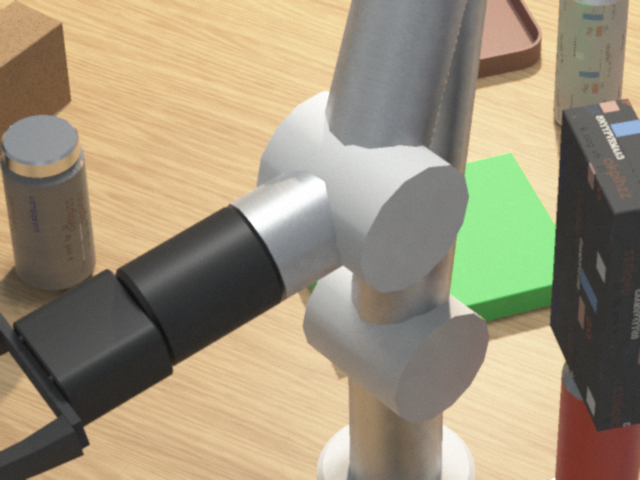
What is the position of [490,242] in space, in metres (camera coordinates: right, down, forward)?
(0.126, 0.002, 1.806)

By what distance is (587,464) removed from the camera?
1.522 meters

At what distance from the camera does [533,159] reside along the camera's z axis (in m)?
1.907

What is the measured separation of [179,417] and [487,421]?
0.215 m

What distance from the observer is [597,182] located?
136.6cm

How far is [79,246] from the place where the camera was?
5.856ft

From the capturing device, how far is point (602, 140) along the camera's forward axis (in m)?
1.390

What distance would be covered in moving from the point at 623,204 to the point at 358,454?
12.73 inches

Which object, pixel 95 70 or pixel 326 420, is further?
pixel 95 70

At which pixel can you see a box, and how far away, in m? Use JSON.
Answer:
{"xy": [599, 259], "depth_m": 1.390}

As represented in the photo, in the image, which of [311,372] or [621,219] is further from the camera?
[311,372]

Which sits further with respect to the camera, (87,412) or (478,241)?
(478,241)

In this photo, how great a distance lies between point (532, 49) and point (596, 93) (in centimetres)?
10.4

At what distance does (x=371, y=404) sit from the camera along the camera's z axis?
154.9 centimetres

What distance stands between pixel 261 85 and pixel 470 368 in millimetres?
509

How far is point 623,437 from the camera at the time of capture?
1.506 meters

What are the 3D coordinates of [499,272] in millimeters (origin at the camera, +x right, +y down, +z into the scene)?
(131, 24, 1782)

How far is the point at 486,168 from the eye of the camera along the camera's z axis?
1868mm
